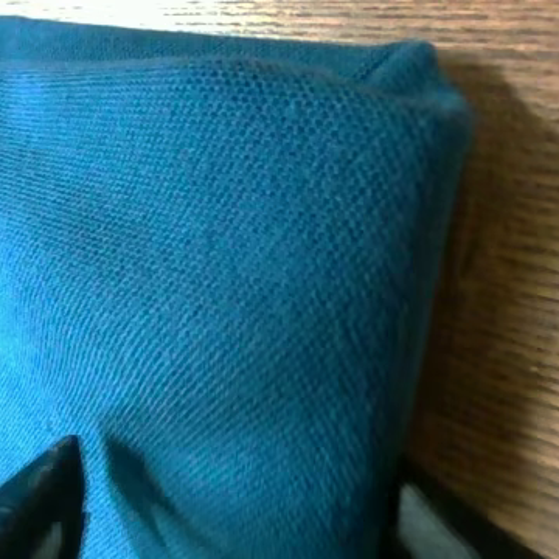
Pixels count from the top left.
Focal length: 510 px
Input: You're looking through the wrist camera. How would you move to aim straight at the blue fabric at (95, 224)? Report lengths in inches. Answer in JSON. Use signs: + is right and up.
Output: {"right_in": -1.0, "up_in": 1.7}
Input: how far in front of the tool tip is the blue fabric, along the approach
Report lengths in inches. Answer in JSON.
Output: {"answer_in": 0.5}
